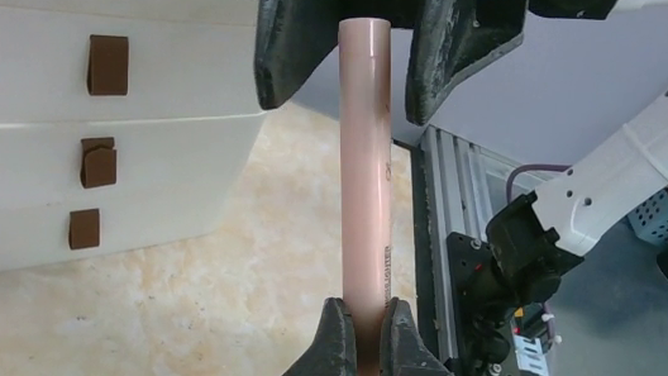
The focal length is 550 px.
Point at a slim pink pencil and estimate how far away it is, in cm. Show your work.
Position in the image: (364, 32)
Edge pixels: (343, 263), (390, 263)
Apparent size = 390 - 343 = 47 px
Actual size: about 1.1 cm
Distance from the camera = focal length * actual size / apparent size = 550 * 1.1 / 47 = 12.9 cm
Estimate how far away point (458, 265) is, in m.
0.645
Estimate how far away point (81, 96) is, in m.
0.326
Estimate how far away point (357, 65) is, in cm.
12.6
